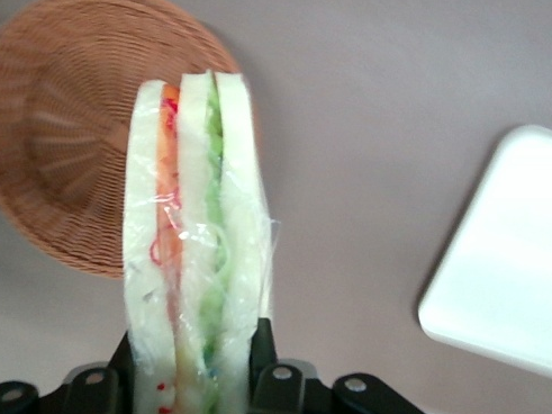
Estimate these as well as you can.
For this image, determine the depth of the sandwich at (192,266).
Around 0.121 meters
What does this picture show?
It shows a plastic-wrapped sandwich at a robot gripper, with a round woven basket and a white rounded object on a grey surface.
How far off is the spot at (6,79) from whoever took this picture?
Around 0.418 meters
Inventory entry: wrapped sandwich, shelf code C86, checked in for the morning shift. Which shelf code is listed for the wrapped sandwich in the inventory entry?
The listed shelf code is C86.
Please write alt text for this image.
A wrapped white-bread sandwich at a black gripper, near a brown woven basket.
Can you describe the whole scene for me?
A sandwich on white bread, with orange and green fillings and a clear wrapper, stands upright at a black gripper at the bottom of the view. Behind it to the left is a round brown woven basket. On the right, a plain white object with rounded corners rests on the grey surface and is cut off by the edge of the photo.
How far off is the spot at (137,306) from whoever took this picture?
Around 0.119 meters
